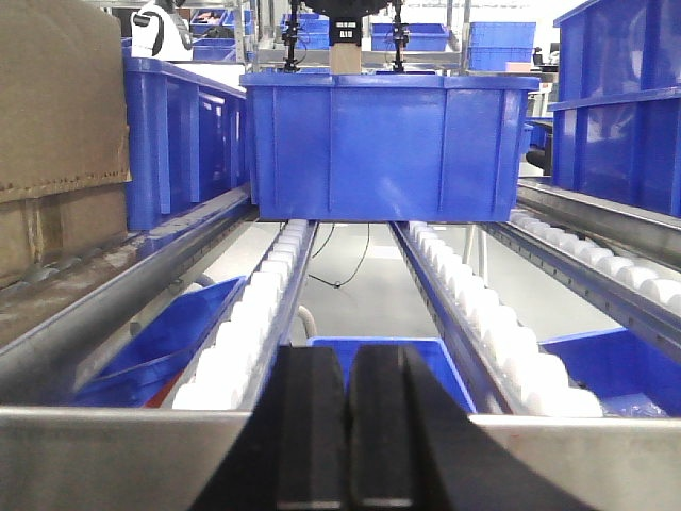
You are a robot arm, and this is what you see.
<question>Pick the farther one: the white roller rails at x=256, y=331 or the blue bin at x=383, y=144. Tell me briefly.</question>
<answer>It's the blue bin.</answer>
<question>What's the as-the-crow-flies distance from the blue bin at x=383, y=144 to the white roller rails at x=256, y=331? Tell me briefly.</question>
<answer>That's roughly 0.373 m.</answer>
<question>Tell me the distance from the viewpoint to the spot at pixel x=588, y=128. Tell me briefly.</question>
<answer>The camera is 0.852 m from the spot at pixel x=588, y=128.</answer>
